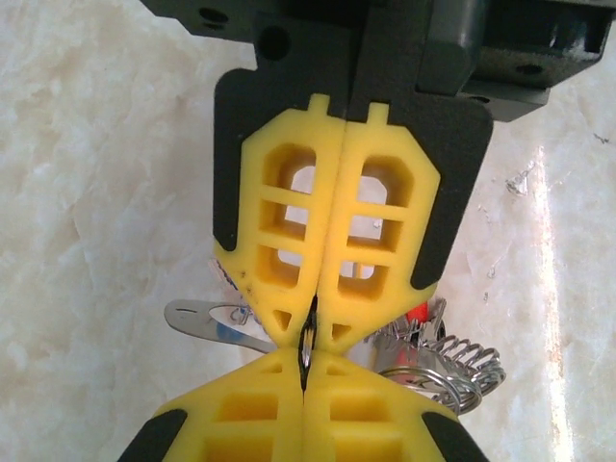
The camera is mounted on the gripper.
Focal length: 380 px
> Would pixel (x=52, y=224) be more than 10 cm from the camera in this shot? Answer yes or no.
yes
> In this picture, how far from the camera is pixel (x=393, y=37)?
6.4 cm
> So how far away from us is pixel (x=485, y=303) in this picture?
24.4 cm
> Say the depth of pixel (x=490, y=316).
24.2 cm
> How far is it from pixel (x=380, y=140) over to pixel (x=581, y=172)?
24.4 cm
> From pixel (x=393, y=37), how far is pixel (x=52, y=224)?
34.4 cm
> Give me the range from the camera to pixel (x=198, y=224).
29.4 cm
